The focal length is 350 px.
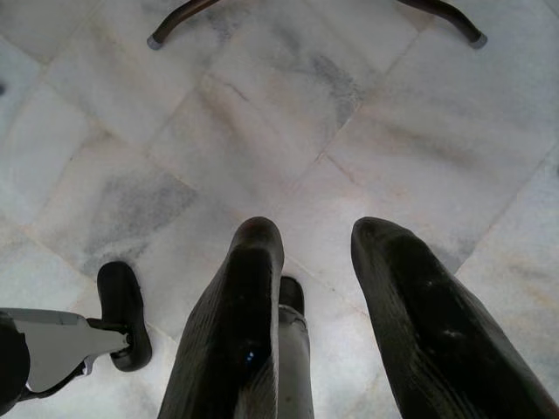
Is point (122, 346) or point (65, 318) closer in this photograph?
point (65, 318)

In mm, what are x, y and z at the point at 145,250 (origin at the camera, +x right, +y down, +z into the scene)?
(-257, 84, 672)

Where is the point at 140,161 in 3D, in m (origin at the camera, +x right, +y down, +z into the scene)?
(-0.274, -0.088, 0.689)

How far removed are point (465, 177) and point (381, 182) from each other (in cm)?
15.8

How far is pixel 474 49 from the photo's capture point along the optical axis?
0.68 metres

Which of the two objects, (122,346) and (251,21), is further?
(251,21)

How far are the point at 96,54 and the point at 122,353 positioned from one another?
58.4 centimetres

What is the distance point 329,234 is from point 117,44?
0.57 metres

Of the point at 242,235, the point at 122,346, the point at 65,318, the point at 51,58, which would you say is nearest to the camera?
the point at 242,235

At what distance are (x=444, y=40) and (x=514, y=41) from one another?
133 millimetres

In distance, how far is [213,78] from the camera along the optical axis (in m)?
0.70

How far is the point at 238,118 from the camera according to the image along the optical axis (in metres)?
0.69

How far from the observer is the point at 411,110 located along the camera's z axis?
2.204 ft

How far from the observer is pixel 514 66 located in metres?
0.67

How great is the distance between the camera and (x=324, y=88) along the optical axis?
2.240 ft

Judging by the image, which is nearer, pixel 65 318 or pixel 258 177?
pixel 65 318

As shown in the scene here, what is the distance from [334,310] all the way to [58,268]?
1.746ft

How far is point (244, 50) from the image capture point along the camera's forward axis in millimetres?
699

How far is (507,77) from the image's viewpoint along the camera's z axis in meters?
0.67

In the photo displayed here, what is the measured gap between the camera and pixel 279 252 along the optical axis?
92mm

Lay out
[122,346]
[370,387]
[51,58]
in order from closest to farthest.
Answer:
[122,346] < [370,387] < [51,58]

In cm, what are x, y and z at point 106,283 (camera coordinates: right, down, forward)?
(-31.6, 14.0, 64.1)

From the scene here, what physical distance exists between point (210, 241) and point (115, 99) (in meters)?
0.34
